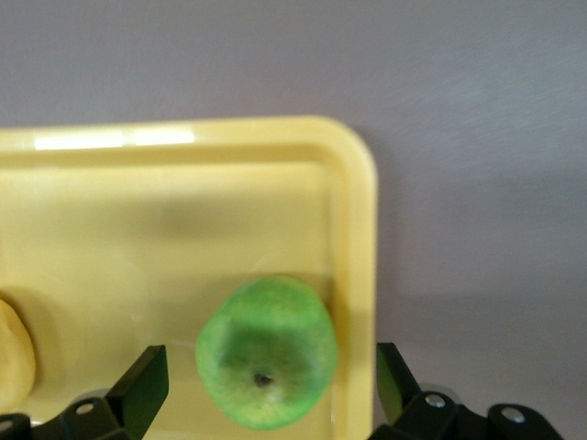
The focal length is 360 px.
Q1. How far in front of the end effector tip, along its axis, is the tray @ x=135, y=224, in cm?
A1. 8.5 centimeters

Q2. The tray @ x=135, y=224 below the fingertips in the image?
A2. no

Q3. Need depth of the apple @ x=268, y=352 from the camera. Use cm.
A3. 16.8 centimeters

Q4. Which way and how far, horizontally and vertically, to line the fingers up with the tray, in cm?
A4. 9.8 centimeters to the left and 4.8 centimeters up

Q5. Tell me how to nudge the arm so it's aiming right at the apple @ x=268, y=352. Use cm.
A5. 0.2 centimeters to the left and 0.3 centimeters down

